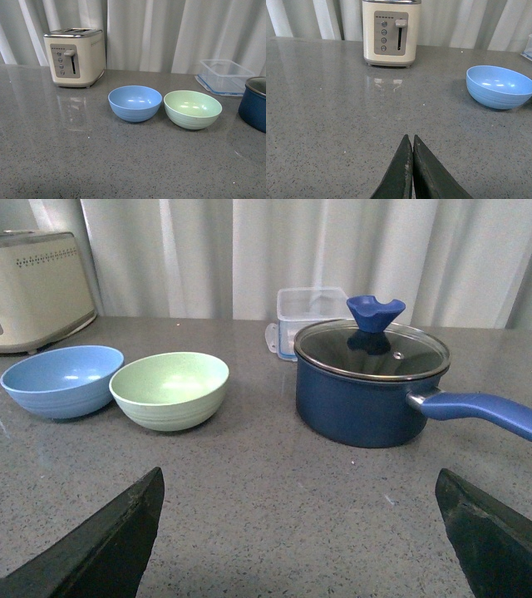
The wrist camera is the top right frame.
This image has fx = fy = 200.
- the blue bowl at pixel column 500, row 85 camera range: 47.1 cm
- closer: pixel column 372, row 52 or pixel column 435, row 179: pixel column 435, row 179
- viewer distance to pixel column 288, row 29: 74.2 cm
